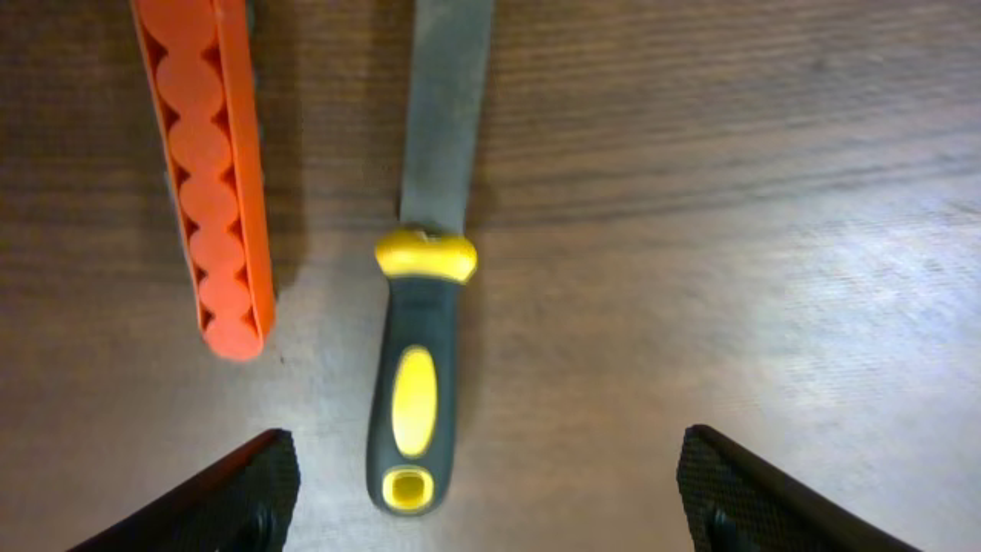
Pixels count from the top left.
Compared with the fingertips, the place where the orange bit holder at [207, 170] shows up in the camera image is higher.
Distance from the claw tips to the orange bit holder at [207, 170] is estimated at 9 cm.
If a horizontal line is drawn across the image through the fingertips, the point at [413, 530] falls below it.
